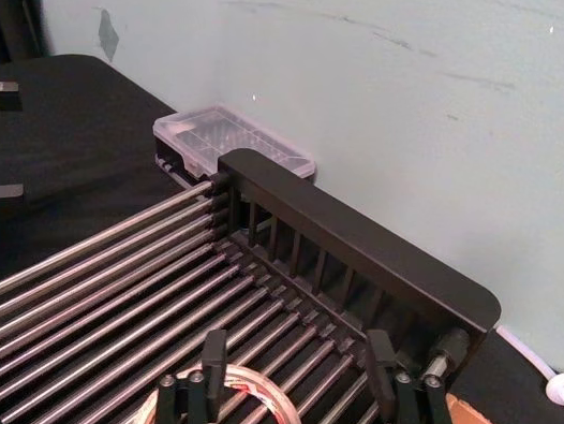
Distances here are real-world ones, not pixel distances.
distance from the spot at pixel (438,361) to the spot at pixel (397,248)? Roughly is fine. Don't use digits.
Three inches

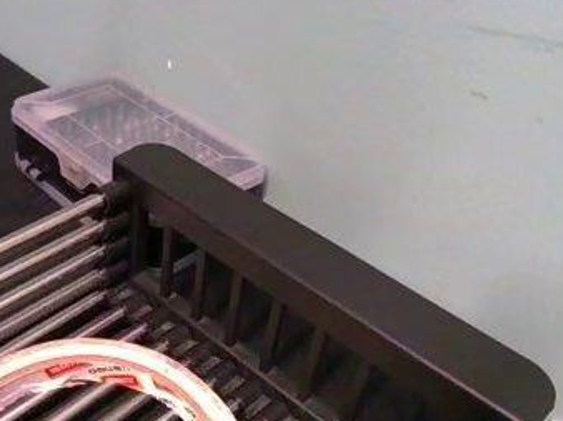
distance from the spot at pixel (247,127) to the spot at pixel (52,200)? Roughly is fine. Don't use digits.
Five inches

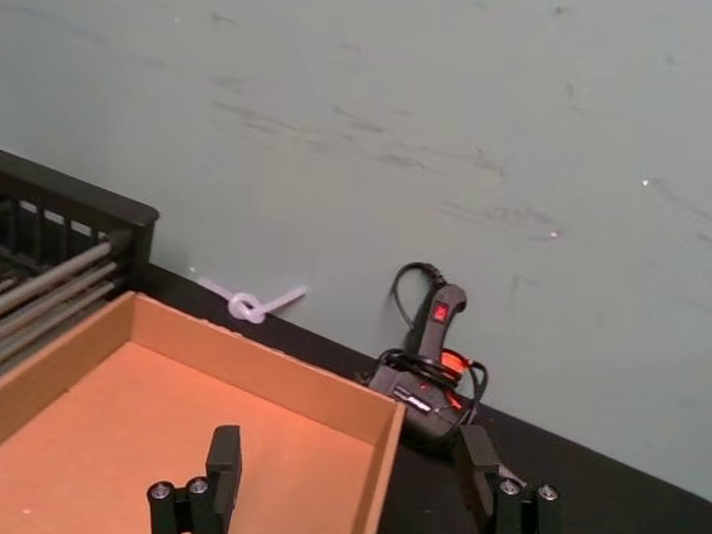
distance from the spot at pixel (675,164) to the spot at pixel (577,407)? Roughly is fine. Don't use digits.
Seven inches

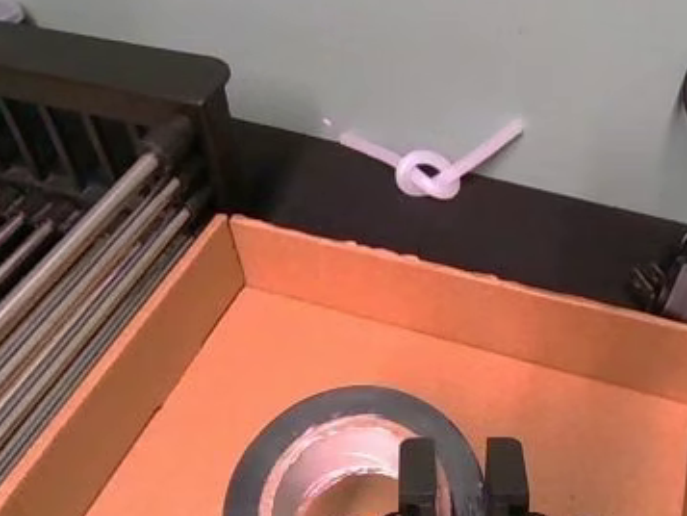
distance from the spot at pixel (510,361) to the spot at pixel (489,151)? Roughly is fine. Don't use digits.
Four inches

